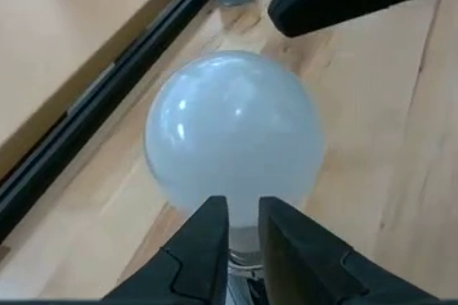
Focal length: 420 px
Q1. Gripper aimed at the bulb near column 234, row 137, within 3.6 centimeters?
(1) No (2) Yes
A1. (2) Yes

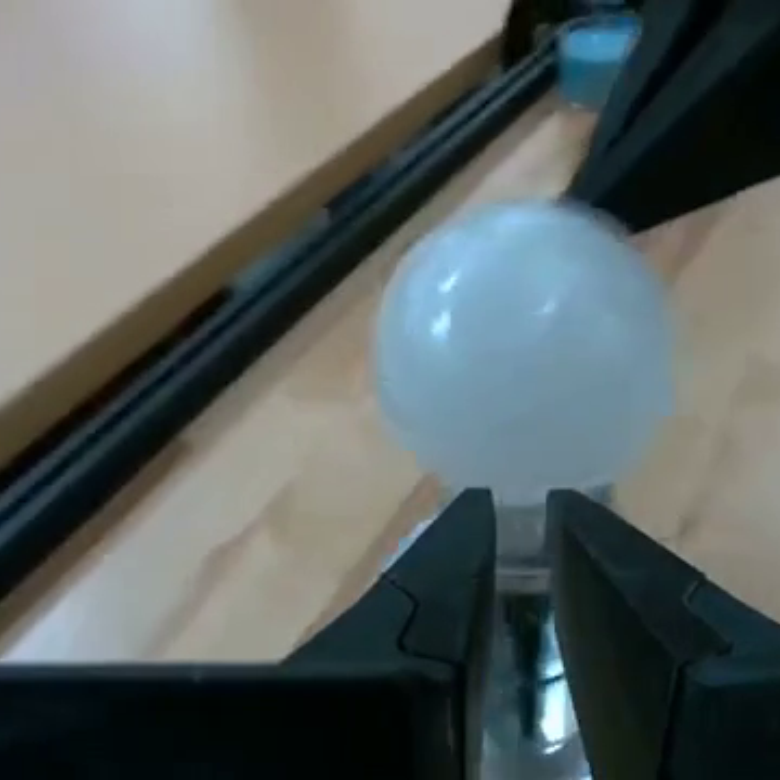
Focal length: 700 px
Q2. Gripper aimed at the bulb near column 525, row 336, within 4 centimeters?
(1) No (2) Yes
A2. (2) Yes

